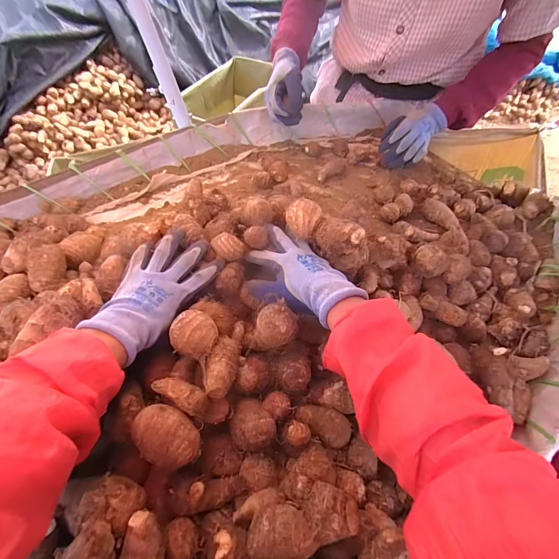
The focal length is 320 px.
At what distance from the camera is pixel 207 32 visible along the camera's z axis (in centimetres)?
188.7

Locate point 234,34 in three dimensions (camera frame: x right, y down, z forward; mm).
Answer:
(-267, -1454, 1928)

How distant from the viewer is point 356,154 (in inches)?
29.94

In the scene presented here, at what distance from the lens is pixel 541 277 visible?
1.819 ft

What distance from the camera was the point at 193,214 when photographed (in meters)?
0.493

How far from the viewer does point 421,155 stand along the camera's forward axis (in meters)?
0.678

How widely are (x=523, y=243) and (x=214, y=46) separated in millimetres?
2047

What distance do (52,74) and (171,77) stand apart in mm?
1613

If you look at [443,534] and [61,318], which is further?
[61,318]

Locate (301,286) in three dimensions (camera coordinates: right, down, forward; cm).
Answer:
(2.6, 0.9, 38.8)

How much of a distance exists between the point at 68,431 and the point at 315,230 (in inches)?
13.12

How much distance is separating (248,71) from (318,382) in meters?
1.310

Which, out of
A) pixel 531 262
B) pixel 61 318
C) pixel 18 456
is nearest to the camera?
pixel 18 456

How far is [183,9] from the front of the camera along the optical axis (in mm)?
1813

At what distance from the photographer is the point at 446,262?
0.515 meters

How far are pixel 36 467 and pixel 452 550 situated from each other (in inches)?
10.84

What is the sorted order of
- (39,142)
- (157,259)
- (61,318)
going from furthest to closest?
1. (39,142)
2. (157,259)
3. (61,318)

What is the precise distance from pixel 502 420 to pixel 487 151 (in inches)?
35.71

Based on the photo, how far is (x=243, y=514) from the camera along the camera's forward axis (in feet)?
1.086

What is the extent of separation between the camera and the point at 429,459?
0.244 meters

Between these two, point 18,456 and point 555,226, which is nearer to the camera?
point 18,456

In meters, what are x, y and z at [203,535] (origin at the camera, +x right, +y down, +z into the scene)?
(-0.081, 0.271, 0.344)

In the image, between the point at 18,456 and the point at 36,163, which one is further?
the point at 36,163
